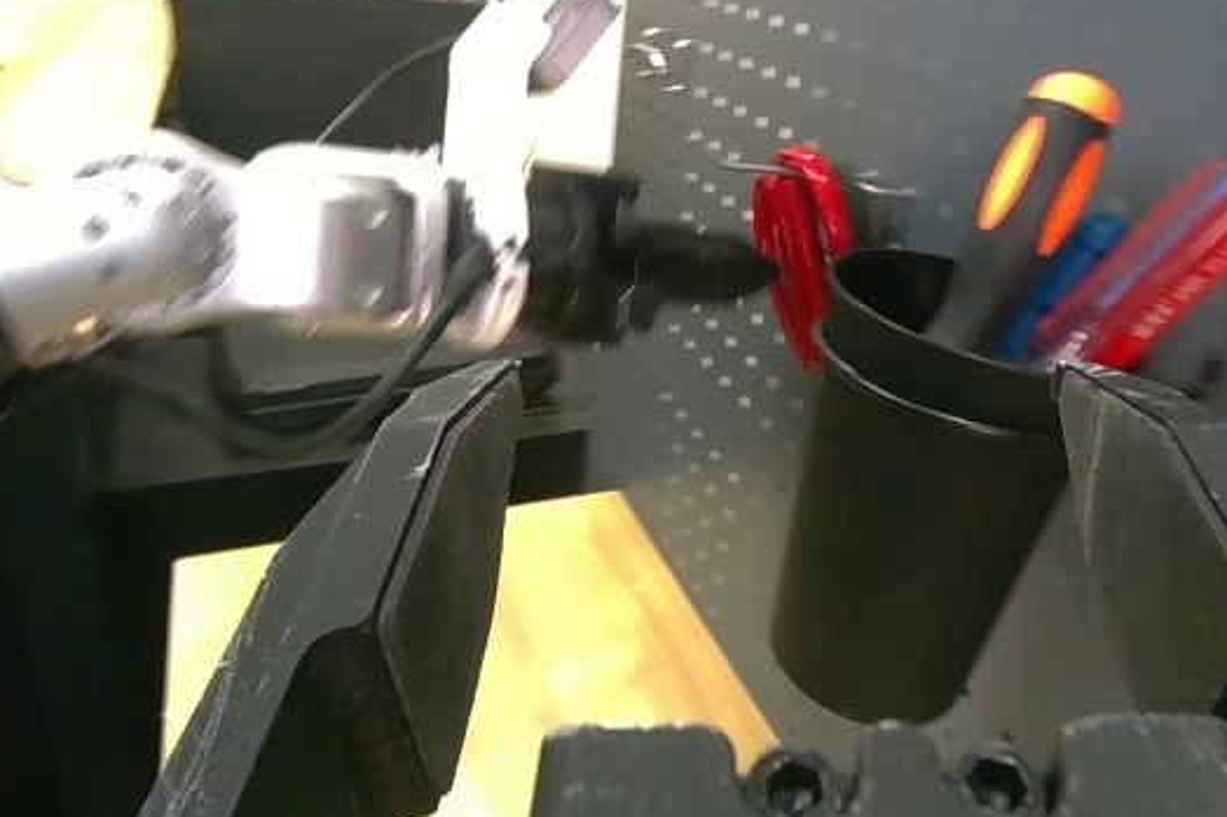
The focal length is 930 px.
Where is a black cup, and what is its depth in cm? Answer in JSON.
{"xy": [933, 471], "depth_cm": 22.2}
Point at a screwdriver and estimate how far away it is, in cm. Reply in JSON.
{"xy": [1052, 155], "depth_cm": 23.5}
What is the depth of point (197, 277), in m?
0.284
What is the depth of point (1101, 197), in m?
0.285
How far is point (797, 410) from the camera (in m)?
0.455
